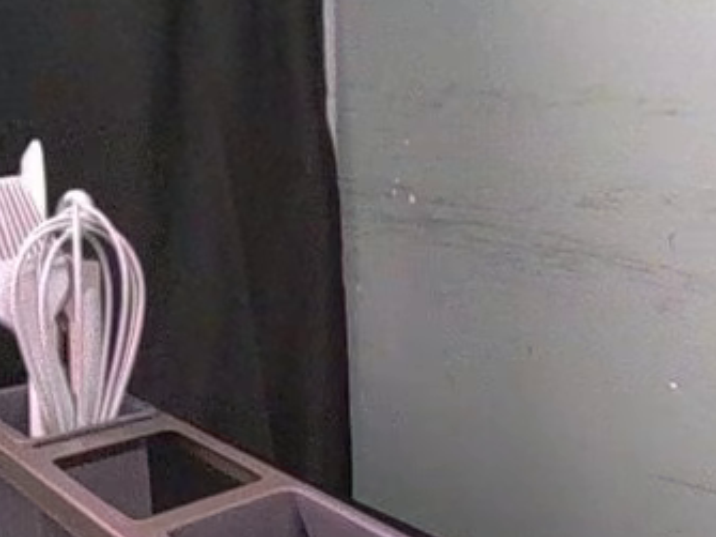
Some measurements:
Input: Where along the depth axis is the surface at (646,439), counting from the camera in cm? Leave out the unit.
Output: 74.7
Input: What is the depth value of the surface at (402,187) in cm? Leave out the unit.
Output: 92.9
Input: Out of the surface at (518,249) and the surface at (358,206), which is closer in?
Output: surface at (518,249)
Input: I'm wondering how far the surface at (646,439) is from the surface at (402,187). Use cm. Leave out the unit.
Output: 37.4
